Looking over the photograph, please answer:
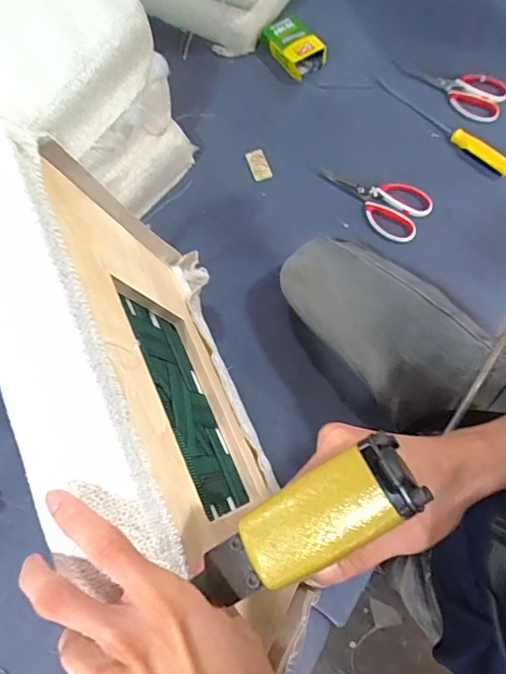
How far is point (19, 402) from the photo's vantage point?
30.0 centimetres

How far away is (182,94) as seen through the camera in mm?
899

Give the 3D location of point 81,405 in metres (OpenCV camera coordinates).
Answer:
(-0.104, 0.041, 0.290)

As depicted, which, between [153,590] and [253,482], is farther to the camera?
[253,482]

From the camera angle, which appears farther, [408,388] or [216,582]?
[408,388]

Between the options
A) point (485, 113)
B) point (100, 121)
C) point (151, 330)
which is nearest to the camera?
point (151, 330)

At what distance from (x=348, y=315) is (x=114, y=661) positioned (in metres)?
0.457

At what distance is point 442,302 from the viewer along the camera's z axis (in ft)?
1.915

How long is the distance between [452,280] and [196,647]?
705 millimetres

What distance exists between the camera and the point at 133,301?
1.646 feet

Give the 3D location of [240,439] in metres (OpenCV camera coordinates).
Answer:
(-0.016, 0.130, 0.607)

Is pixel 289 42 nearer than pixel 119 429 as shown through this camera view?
No

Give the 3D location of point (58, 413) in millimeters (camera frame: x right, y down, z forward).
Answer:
(-118, 47, 291)

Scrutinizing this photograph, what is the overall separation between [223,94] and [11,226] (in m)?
0.763

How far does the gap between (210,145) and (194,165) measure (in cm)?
4.8

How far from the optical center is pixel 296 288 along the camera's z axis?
657 mm

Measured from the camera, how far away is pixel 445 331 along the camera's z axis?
0.560 metres

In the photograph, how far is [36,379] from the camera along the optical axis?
301mm

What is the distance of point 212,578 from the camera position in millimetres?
268

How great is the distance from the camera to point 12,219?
330 millimetres

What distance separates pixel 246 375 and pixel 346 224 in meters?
0.307

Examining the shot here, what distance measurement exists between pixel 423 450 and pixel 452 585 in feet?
0.680

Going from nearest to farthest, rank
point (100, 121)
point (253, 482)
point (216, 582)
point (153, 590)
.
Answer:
point (153, 590) → point (216, 582) → point (253, 482) → point (100, 121)
